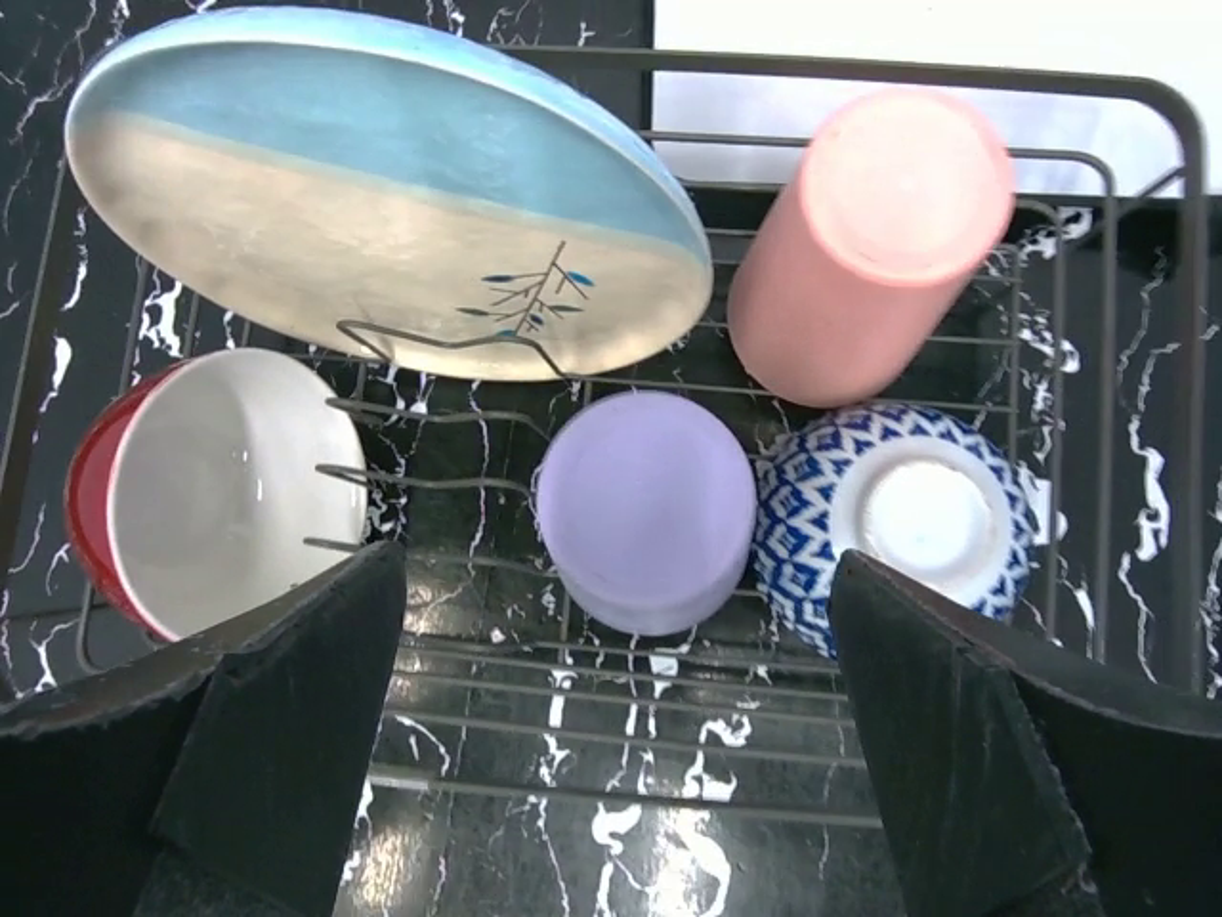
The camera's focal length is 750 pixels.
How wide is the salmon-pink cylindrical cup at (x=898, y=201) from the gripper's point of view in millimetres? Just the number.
63
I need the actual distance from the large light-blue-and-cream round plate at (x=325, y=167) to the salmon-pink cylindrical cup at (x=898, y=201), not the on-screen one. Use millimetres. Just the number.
167
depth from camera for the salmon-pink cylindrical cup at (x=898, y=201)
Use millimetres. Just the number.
211
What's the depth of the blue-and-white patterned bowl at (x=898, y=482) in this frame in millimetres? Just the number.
277
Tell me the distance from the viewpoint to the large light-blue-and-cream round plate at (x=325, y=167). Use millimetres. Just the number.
219
